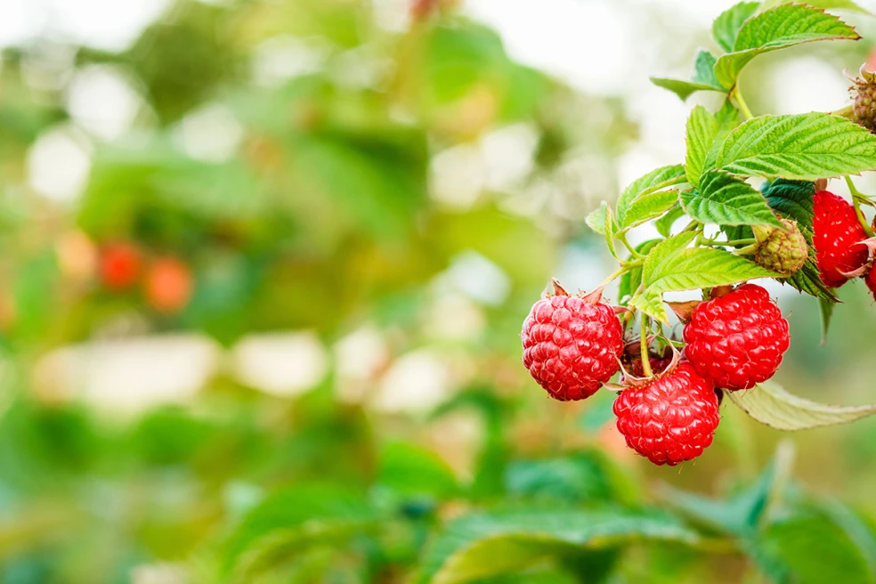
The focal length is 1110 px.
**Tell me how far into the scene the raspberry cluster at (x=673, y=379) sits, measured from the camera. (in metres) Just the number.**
0.236

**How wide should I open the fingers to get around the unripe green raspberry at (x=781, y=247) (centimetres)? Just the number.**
1.2

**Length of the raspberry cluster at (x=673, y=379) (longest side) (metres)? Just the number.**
0.053

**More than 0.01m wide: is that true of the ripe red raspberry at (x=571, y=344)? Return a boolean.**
True

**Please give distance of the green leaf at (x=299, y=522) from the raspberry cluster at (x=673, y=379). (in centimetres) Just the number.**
18.0

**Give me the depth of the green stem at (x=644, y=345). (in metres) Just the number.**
0.232

